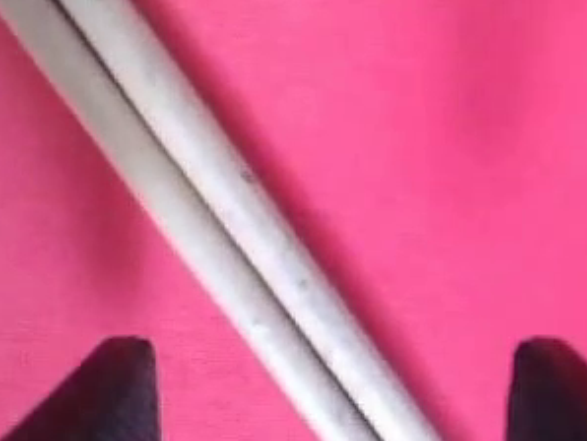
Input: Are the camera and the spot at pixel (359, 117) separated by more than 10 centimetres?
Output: Yes
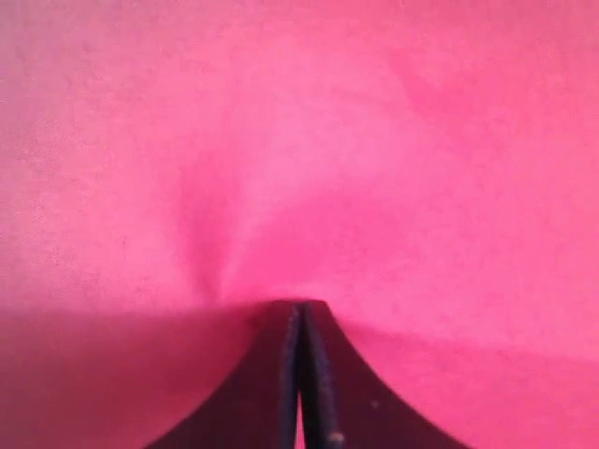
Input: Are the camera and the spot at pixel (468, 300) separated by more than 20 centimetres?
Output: No
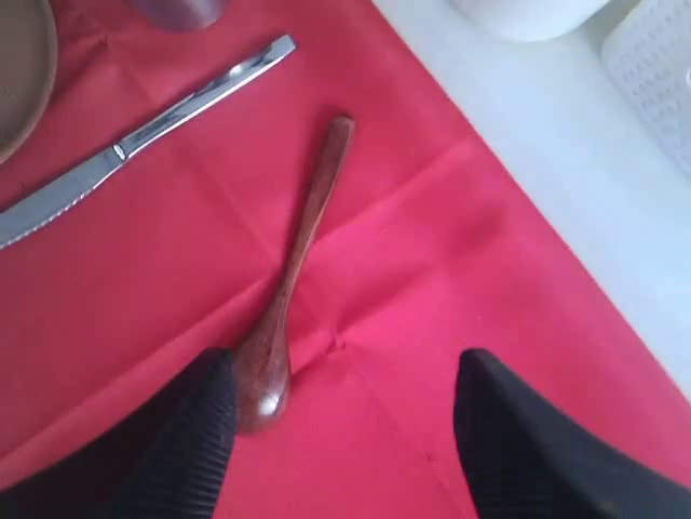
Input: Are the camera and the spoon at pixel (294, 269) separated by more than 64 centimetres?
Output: No
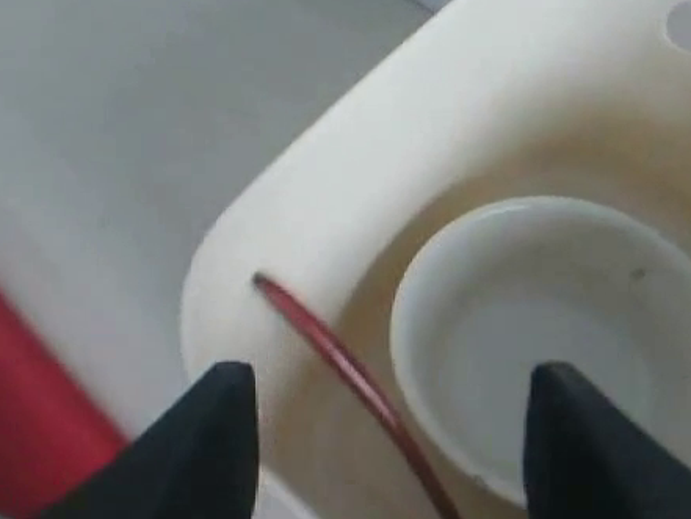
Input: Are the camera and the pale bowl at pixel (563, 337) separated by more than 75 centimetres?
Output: No
